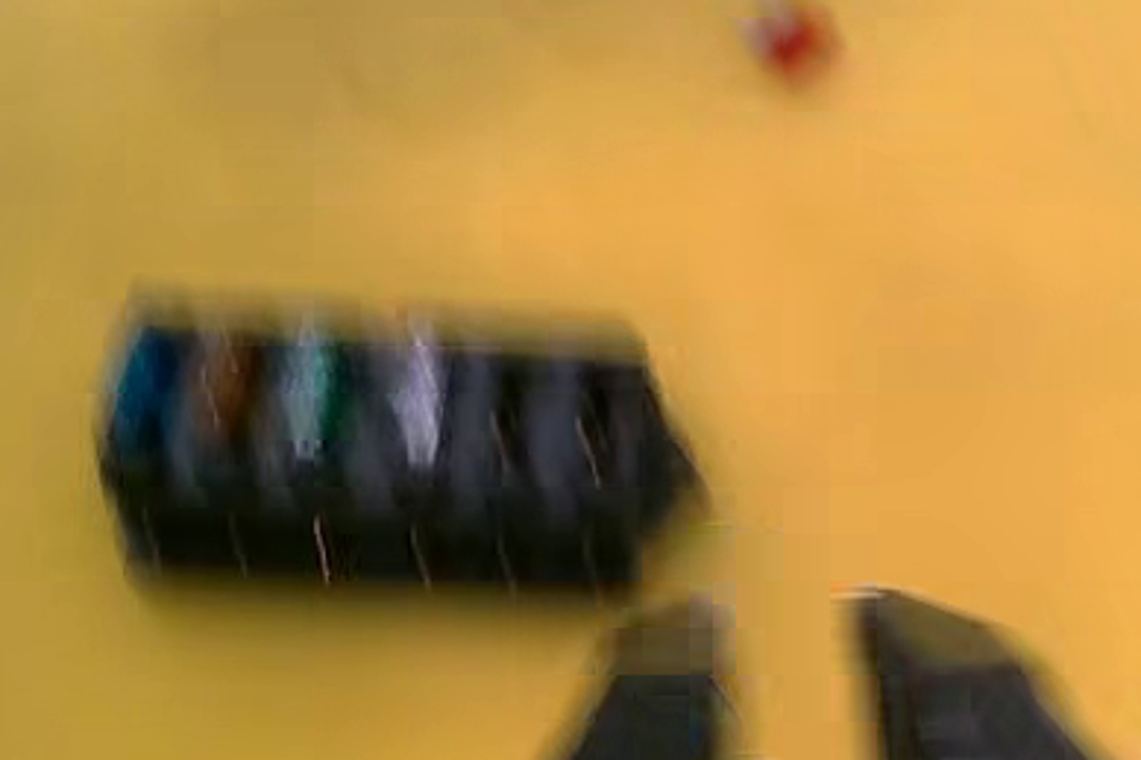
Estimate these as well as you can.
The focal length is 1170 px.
Input: Looking at the black fuse box, how wide is it? Report lengths in cm. Just the number.
Output: 4.6
Input: Find the distance between the black fuse box and the camera. Report lengths in cm. Just the number.
Output: 19.6
Input: Tell me how long the black fuse box is, end to end. Report lengths in cm. Just the number.
Output: 10.0
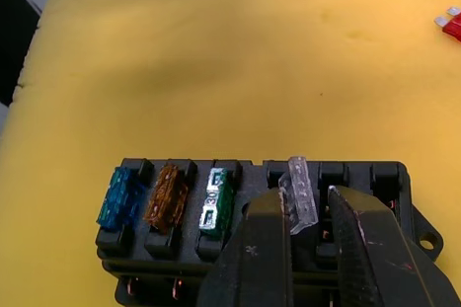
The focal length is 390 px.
Input: Find the distance between the blue fuse at pixel <119, 206> and the camera. Report lengths in cm. Just the number.
Output: 11.7
Input: Tell me how long the blue fuse at pixel <119, 206> is, end to end. Report lengths in cm. Just the number.
Output: 2.0
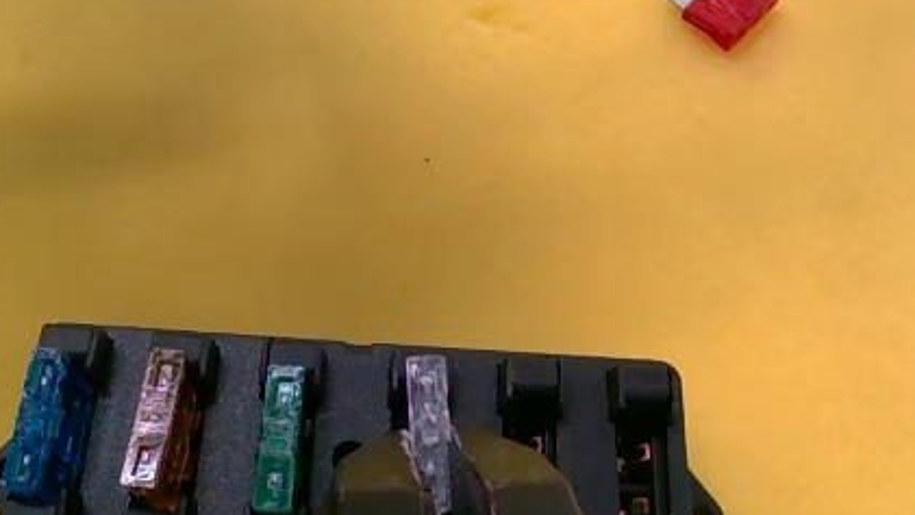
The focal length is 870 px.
Input: Find the distance between the green fuse at pixel <283, 396> and the camera. Report lengths in cm. Just the number.
Output: 11.9
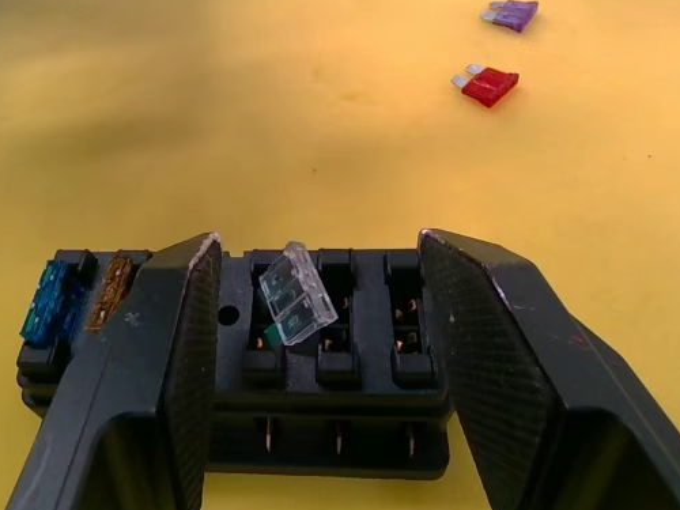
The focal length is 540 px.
Input: Find the distance between the red fuse at pixel <490, 85> and the camera. Report lengths in cm. Just the number.
Output: 19.3
